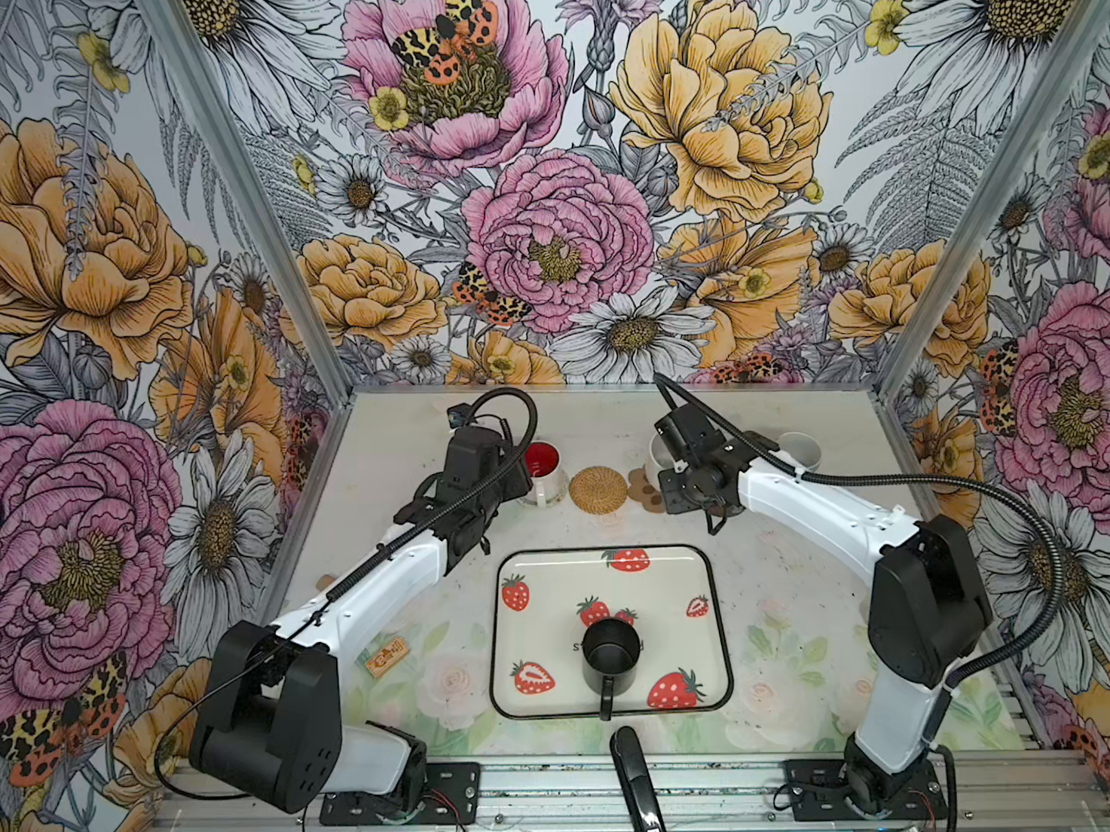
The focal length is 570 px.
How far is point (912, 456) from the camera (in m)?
1.20
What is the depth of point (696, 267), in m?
1.07
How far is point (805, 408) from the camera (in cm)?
123.5
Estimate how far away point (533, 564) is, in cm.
96.1
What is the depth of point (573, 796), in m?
0.76
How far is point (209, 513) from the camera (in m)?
0.85
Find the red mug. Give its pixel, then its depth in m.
(547, 475), 0.992 m
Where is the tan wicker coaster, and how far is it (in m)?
(599, 490), 1.070 m
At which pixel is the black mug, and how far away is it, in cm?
(610, 648), 86.7 cm
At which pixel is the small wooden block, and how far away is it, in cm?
(386, 650), 86.3 cm
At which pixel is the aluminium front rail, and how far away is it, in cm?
(513, 791), 76.6 cm
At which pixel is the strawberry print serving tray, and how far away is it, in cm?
(545, 598), 93.1 cm
